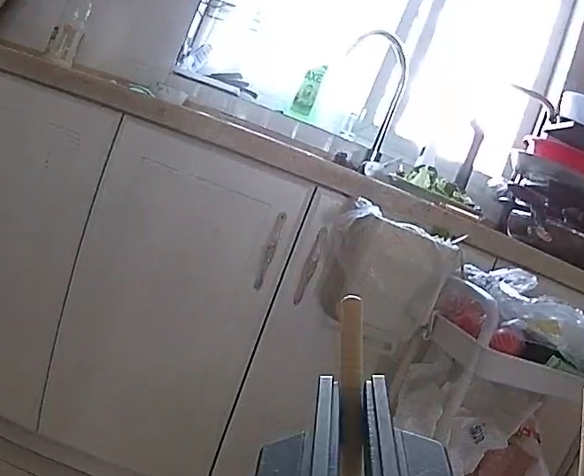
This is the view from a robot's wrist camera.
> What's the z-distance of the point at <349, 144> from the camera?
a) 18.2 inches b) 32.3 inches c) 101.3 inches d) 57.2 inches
d)
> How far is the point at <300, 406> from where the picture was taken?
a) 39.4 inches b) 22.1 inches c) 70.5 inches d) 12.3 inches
a)
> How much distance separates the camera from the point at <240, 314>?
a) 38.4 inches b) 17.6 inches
a)
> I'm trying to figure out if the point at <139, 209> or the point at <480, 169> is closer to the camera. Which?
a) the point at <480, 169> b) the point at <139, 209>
b)
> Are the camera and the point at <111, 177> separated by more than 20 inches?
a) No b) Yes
b)
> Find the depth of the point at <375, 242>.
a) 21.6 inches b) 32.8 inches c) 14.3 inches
b)
